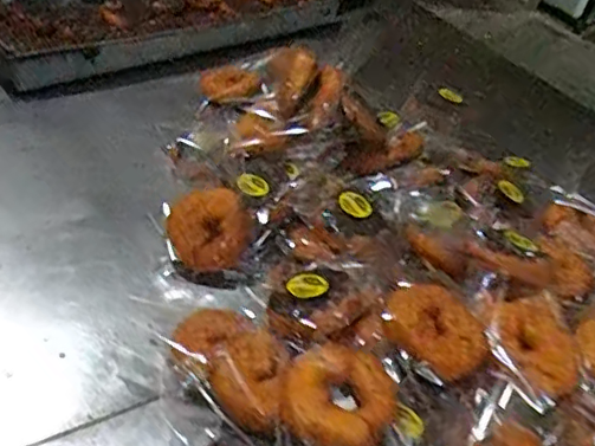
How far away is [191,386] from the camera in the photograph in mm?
631

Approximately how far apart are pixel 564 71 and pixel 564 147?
26.2 centimetres

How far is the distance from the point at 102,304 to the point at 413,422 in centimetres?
34.6

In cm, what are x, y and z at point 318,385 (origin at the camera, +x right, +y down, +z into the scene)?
(1.8, 14.2, 59.5)

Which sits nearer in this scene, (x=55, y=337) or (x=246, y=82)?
(x=55, y=337)

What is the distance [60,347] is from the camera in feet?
2.177

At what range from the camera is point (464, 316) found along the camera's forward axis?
2.242ft

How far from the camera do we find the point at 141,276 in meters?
0.756

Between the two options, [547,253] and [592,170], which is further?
[592,170]

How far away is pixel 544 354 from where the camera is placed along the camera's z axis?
68.5cm

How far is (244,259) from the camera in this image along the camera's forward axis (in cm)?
78.6

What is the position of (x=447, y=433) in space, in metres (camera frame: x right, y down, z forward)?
(0.128, 0.181, 0.593)

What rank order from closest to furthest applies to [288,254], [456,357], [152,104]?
[456,357], [288,254], [152,104]

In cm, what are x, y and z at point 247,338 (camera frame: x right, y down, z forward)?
(-5.0, 11.5, 66.3)

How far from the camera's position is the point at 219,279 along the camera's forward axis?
78.3 centimetres

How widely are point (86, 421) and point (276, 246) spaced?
288 millimetres

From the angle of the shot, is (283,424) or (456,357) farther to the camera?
(456,357)

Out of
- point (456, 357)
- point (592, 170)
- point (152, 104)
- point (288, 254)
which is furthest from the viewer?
point (592, 170)

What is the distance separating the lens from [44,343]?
2.166 feet

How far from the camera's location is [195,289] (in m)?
0.770

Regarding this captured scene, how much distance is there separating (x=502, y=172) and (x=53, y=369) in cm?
68.7

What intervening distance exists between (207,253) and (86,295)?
147 mm

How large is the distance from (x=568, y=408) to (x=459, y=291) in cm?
14.8
